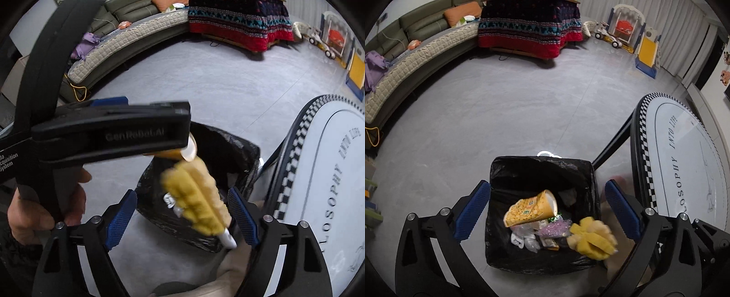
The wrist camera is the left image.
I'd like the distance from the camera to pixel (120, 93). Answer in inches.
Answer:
41.6 in
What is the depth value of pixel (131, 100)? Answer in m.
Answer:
0.972 m
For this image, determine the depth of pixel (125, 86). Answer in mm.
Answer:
1085 mm
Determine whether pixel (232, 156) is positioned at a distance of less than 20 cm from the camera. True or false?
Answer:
false
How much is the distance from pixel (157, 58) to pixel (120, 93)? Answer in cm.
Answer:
55.1 cm
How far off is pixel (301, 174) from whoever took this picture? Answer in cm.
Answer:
15.9 cm
